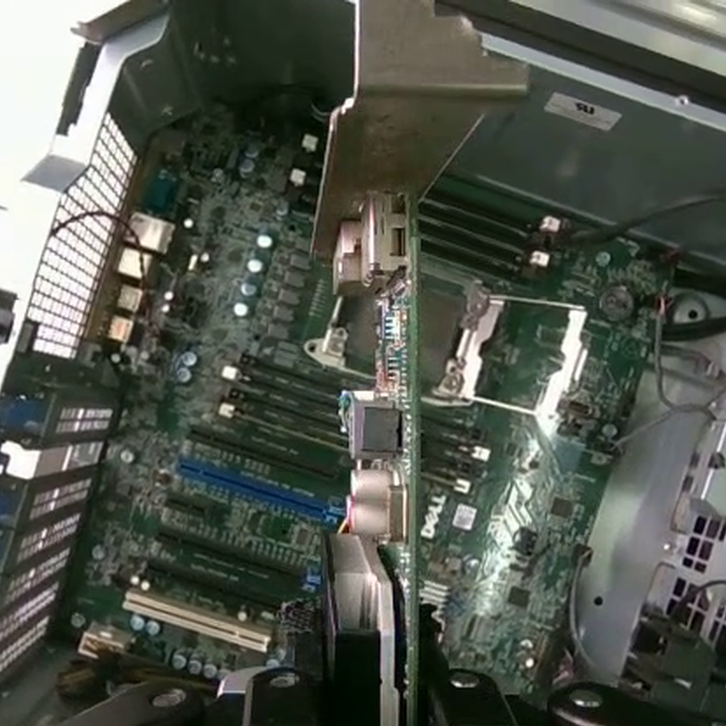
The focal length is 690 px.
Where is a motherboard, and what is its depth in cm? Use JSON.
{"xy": [230, 337], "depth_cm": 40.0}
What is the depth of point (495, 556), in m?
0.407
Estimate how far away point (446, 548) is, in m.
0.406
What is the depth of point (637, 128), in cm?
29.1
